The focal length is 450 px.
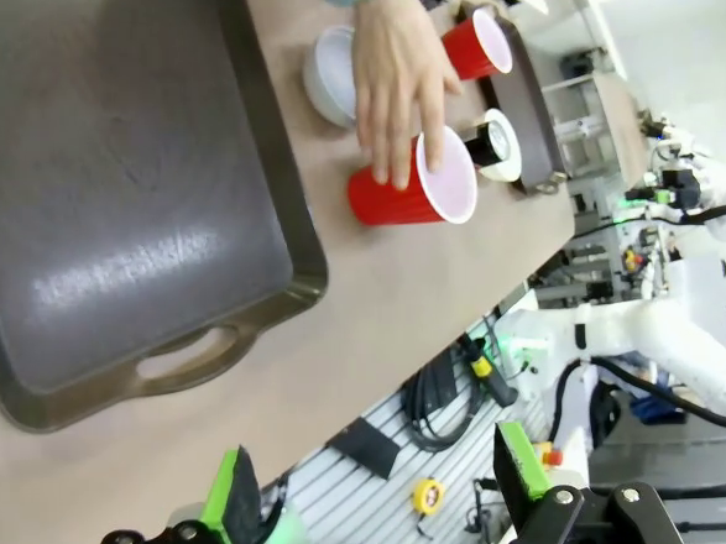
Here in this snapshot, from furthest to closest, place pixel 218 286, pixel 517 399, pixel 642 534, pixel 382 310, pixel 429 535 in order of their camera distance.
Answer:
pixel 517 399
pixel 429 535
pixel 382 310
pixel 218 286
pixel 642 534

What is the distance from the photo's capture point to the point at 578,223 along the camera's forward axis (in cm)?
230.1

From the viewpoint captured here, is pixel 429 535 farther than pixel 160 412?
Yes

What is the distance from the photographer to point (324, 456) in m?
0.570

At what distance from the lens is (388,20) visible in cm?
32.9

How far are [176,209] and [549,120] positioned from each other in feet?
2.937

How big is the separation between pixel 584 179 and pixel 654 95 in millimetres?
3016

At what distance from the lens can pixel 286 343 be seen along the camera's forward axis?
1.254ft

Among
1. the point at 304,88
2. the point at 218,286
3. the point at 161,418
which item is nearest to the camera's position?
the point at 161,418

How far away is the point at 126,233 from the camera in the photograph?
28.8 centimetres

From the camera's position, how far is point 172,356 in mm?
301

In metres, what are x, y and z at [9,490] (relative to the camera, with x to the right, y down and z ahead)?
(-0.227, 0.141, 0.198)

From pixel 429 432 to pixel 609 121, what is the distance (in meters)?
2.048

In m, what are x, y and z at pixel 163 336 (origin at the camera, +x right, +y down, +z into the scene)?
(-0.144, 0.047, 0.301)

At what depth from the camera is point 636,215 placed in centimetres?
211.5

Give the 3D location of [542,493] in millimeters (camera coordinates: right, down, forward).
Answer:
(42, 52, 91)

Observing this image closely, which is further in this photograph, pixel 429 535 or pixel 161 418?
pixel 429 535

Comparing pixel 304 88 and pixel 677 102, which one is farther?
pixel 677 102

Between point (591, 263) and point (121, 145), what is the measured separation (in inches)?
106.25

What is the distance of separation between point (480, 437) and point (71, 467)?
792mm

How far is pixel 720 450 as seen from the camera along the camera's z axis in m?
2.752

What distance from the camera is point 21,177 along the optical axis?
23.2cm

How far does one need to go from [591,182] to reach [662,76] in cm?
296.9
